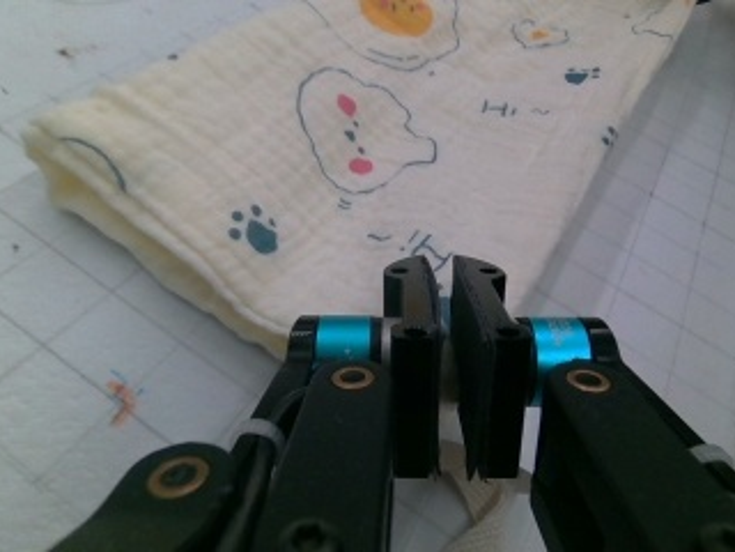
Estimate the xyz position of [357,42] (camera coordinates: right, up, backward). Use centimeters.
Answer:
(-0.4, 9.3, -19.8)

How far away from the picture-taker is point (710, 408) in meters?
0.14

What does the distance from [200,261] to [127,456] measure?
0.157ft

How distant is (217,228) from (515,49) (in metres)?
0.17

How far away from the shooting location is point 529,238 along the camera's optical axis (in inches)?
6.37

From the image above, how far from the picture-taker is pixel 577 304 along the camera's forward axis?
6.23 inches

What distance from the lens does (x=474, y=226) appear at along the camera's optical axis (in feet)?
0.54

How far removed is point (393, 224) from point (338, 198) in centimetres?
1.9

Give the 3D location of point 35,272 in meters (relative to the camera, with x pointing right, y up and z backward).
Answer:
(-0.086, 0.001, -0.133)

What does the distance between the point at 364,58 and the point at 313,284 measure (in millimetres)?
110

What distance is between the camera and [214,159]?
0.15 meters

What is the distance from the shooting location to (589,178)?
7.04 inches

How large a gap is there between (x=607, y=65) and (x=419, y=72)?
94 millimetres

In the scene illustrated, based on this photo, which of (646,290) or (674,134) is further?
(674,134)

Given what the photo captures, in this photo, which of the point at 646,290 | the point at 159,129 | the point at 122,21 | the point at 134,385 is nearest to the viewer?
the point at 134,385

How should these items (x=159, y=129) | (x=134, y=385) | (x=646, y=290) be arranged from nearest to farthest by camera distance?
(x=134, y=385)
(x=159, y=129)
(x=646, y=290)

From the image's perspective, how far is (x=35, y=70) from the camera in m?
0.18

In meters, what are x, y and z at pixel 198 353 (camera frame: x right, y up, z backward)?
(-0.042, -0.019, -0.128)

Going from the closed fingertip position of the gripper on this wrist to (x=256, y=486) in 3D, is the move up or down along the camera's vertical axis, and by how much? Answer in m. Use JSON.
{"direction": "down", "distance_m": 0.017}

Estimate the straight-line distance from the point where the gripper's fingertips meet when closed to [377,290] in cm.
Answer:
2.7

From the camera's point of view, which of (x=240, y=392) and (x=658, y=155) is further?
(x=658, y=155)

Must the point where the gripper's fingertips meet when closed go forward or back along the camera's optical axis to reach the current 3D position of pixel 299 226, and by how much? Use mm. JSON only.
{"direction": "forward", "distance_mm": 30}

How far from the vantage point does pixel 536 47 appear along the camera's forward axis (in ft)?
0.77

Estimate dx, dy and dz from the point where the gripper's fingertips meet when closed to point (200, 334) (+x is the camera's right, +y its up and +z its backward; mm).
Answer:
(-58, -8, -18)

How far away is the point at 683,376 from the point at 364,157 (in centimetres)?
12.5

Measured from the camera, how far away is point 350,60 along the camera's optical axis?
19.2cm

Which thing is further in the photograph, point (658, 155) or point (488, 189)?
point (658, 155)
